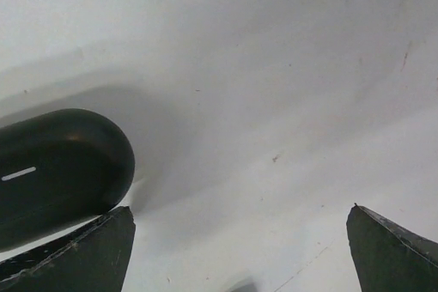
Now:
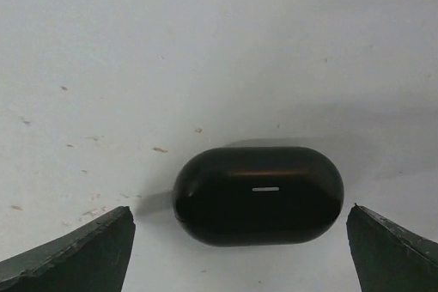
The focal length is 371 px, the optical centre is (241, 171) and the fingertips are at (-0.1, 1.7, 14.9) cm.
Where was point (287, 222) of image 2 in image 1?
[70, 196]
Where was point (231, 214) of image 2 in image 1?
out of view
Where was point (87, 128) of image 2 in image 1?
out of view
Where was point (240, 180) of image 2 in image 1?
out of view
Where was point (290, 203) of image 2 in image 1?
[60, 177]
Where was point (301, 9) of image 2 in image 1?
out of view
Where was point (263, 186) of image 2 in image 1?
[15, 171]
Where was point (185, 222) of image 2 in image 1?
out of view
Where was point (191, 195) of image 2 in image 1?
out of view
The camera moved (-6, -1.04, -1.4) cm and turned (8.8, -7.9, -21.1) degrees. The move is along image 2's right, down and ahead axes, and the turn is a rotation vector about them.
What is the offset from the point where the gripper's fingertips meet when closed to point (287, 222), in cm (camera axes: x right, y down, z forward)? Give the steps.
Match in image 1: (70, 196)
Lens distortion: small
With the camera's turn undone = (70, 196) rotated by (-8.8, 7.9, 21.1) degrees = (119, 198)
Shift in x = 119 - 287 = -168 px
Pixels from centre = 119 - 241 = -122 px
Depth = (focal length · move right - pixels from centre · move ahead) / shift = (371 · (-6) - (-122) · (-1.4)) / (-168) = (-2226 - 170.8) / (-168) = -2396.8 / (-168) = 14.3 cm
Right of the camera = (x - centre x) · depth / focal length = (287 - 241) · 14.3 / 371 = 1.8 cm
Down from the camera = (y - centre y) · depth / focal length = (222 - 171) · 14.3 / 371 = 2.0 cm
Offset = (right, down, depth) - fingertips = (1.8, 2.0, 14.3) - (-0.1, 1.7, 14.9) = (1.9, 0.3, -0.6) cm
Between the fingers? yes
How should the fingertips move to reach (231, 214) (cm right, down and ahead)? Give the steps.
Match in image 1: out of view, so can't triangulate
Depth by eye ≈ 13.9 cm
Right of the camera = (x - centre x) · depth / focal length = (231 - 241) · 13.9 / 371 = -0.4 cm
Down from the camera = (y - centre y) · depth / focal length = (214 - 171) · 13.9 / 371 = 1.6 cm
Offset = (right, down, depth) - fingertips = (-0.4, 1.6, 13.9) - (-0.1, 1.7, 14.9) = (-0.3, -0.1, -1.0) cm
Between the fingers? yes
